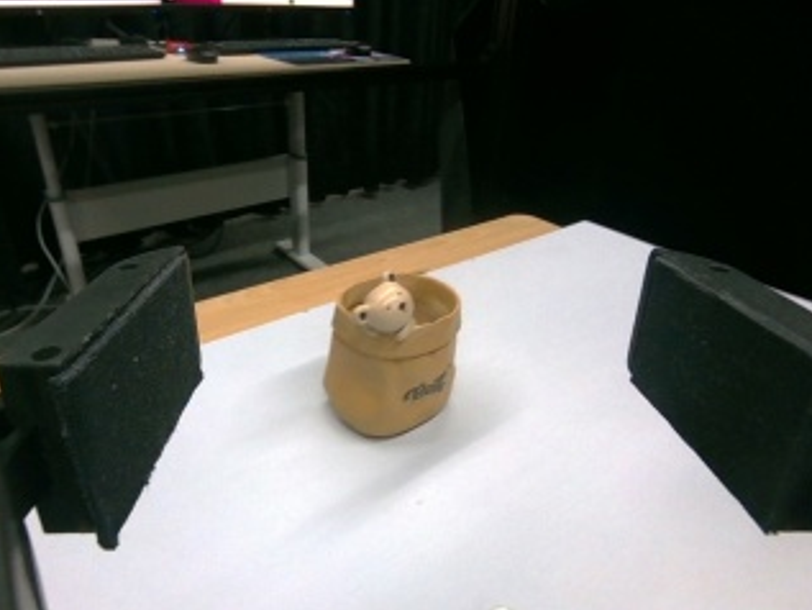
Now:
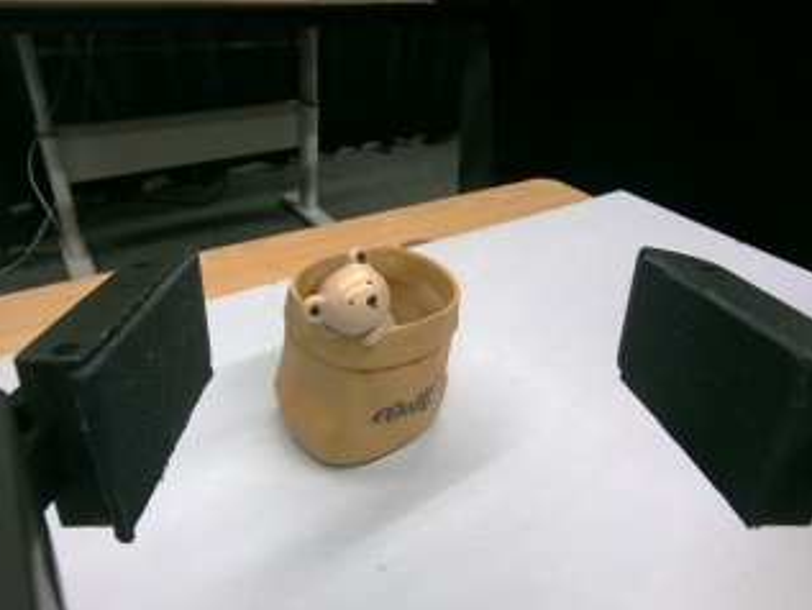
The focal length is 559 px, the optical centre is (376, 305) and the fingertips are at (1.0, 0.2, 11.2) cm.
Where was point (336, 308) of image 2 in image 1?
[378, 313]
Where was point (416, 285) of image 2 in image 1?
[426, 300]
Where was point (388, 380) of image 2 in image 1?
[413, 367]
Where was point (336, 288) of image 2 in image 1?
[376, 299]
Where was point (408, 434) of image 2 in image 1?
[430, 411]
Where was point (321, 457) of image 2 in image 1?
[365, 432]
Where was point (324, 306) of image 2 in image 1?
[369, 311]
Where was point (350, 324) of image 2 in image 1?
[387, 324]
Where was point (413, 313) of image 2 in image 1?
[427, 319]
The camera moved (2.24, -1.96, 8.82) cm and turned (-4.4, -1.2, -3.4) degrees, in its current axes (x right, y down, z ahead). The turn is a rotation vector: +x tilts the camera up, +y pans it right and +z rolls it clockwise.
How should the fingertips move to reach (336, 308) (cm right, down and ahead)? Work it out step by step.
Match in image 1: (378, 313)
Lens distortion: small
With the camera's turn undone = (378, 313) rotated by (4.4, 1.2, 3.4) degrees = (391, 270)
Parallax in x = 391 − 336 = 55 px
Pixels from centre = 391 − 376 = 15 px
Depth = (focal length × move right − pixels from centre × move ahead) / parallax = (559 × 2.24 − 15 × 8.82) / 55 = (1252.16 − 132.3) / 55 = 1119.86 / 55 = 20.4 cm
Right of the camera = (x − centre x) × depth / focal length = (336 − 376) × 20.4 / 559 = -1.5 cm
Down from the camera = (y − centre y) × depth / focal length = (308 − 305) × 20.4 / 559 = 0.1 cm
From the fingertips = (right, down, depth) − fingertips = (-1.5, 0.1, 20.4) − (1.0, 0.2, 11.2) = (-2.5, -0.1, 9.2) cm
If I closed now, would that point be between the fingertips? no
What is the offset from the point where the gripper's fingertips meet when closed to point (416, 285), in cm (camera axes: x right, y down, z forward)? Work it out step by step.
Match in image 1: (426, 300)
Lens distortion: small
With the camera's turn undone = (426, 300) rotated by (4.4, 1.2, 3.4) degrees = (440, 260)
Parallax in y = 260 − 285 = -25 px
Pixels from centre = 260 − 305 = -45 px
Depth = (focal length × move down − pixels from centre × move ahead) / parallax = (559 × (-1.96) − (-45) × 8.82) / (-25) = (-1095.64 − (-396.9)) / (-25) = -698.74 / (-25) = 27.9 cm
Right of the camera = (x − centre x) × depth / focal length = (416 − 376) × 27.9 / 559 = 2.0 cm
Down from the camera = (y − centre y) × depth / focal length = (285 − 305) × 27.9 / 559 = -1.0 cm
From the fingertips = (right, down, depth) − fingertips = (2.0, -1.0, 27.9) − (1.0, 0.2, 11.2) = (1.0, -1.2, 16.7) cm
If I closed now, would that point be between the fingertips? no
